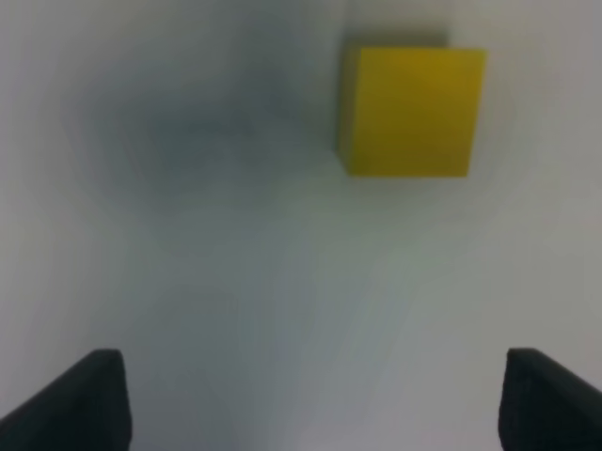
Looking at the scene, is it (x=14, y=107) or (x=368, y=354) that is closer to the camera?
(x=14, y=107)

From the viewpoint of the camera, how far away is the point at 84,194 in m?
0.210

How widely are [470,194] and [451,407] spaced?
9.4 cm

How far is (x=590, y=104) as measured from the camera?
21.1 cm

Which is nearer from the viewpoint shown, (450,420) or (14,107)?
(14,107)

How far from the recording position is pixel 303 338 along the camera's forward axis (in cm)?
23.3

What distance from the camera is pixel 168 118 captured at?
20.3 cm

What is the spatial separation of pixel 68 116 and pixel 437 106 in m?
0.126

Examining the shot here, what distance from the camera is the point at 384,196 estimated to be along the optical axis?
217 millimetres

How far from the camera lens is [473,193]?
219 mm

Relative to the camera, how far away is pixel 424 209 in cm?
21.9

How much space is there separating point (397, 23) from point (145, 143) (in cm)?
9.8

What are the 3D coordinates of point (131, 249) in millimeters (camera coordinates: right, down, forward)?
(-64, 10, 217)

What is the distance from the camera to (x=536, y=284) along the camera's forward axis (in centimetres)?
23.2

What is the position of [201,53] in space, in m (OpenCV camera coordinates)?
(-0.034, -0.058, 0.198)

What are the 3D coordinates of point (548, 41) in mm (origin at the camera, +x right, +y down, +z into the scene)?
(88, -64, 204)

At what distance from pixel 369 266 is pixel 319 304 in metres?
0.025

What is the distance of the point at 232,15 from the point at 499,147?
107 mm

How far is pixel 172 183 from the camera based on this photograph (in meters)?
0.210

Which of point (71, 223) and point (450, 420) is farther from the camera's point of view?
point (450, 420)
